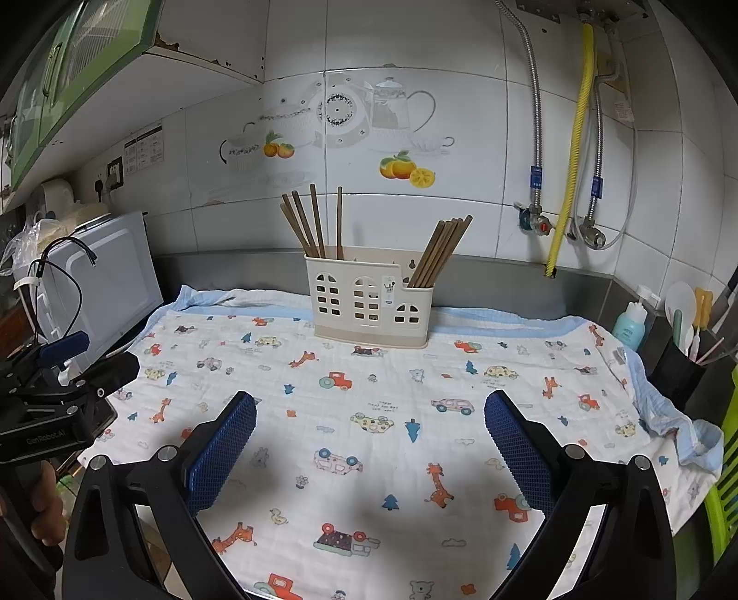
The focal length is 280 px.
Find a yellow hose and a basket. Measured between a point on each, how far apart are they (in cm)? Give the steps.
Yellow hose: pixel (570, 196), depth: about 40.0 cm
Basket: pixel (362, 301), depth: about 42.7 cm
Offset across the image: about 43.6 cm
Depth offset = 42.7 - 40.0 = 2.7 cm
Distance = sqrt(offset across the image^2 + depth offset^2) = sqrt(43.6^2 + 2.7^2) = 43.7 cm
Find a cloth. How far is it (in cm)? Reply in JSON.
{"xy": [380, 486], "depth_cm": 25.1}
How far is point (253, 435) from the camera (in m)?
0.301
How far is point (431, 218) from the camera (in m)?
0.498
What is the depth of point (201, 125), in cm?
43.1
